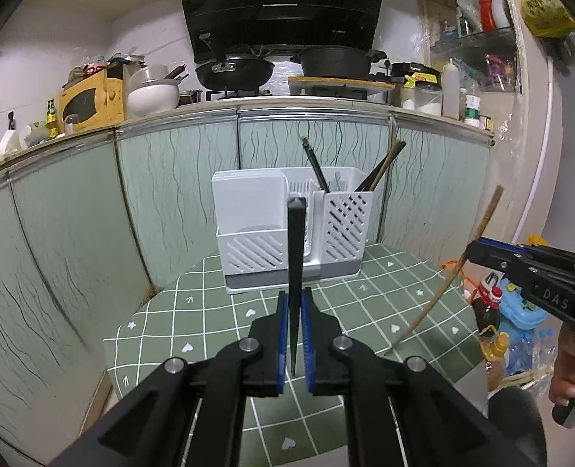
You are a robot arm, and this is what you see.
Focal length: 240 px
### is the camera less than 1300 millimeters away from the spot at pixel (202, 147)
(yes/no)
Yes.

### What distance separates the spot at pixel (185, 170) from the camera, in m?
About 0.681 meters.

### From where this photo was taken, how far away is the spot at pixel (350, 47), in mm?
About 671 millimeters.

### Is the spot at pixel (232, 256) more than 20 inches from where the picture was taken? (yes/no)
No.

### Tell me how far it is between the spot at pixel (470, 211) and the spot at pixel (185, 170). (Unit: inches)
About 40.2 inches.

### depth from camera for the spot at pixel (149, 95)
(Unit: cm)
About 56.0 centimeters.

